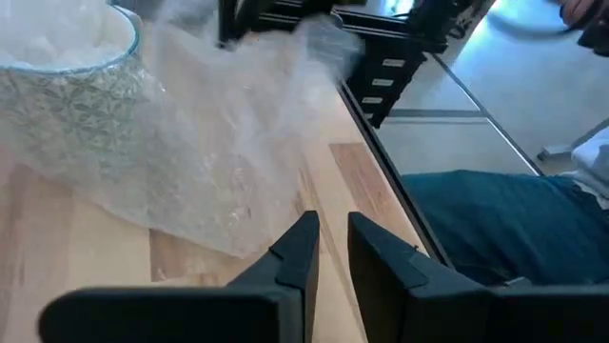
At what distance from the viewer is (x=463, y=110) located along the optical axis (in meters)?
2.187

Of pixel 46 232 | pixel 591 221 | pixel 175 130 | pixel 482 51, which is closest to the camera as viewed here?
pixel 46 232

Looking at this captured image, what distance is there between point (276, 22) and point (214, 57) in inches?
4.71

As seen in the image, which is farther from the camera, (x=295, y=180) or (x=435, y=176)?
(x=435, y=176)

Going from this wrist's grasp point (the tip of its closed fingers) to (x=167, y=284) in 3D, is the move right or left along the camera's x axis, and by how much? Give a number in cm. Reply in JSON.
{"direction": "left", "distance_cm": 10.2}

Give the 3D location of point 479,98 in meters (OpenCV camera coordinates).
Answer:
(1.284, -0.567, 2.283)

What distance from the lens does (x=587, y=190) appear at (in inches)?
19.39

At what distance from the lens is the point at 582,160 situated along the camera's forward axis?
1.655 feet

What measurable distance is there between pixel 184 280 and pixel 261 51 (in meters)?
0.309

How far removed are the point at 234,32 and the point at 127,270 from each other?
195 millimetres

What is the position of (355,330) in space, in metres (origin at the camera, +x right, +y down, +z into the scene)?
(0.035, 0.111, 0.220)

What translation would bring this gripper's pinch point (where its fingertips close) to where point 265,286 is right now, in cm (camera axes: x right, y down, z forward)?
(-1.8, 0.2, -5.1)

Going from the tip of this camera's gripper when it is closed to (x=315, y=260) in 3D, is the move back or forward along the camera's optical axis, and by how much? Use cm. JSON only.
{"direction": "back", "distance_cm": 3.1}

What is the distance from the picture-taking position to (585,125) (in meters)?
2.452

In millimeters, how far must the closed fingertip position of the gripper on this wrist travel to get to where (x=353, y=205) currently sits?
185

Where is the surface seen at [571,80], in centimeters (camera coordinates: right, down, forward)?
(257.6, -91.7, 297.2)

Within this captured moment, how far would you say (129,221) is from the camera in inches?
8.72

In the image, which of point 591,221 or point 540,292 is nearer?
point 540,292

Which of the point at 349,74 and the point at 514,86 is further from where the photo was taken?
the point at 514,86

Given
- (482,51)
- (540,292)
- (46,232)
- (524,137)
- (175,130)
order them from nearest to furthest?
(540,292) → (46,232) → (175,130) → (524,137) → (482,51)

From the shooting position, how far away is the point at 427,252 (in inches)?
11.10

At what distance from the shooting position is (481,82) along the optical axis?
2.471m

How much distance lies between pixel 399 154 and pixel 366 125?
1.348m

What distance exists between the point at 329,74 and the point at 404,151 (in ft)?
4.452

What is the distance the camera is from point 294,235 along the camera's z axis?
0.274ft

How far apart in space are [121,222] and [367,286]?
203 millimetres

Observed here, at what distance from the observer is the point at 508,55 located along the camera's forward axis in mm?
2978
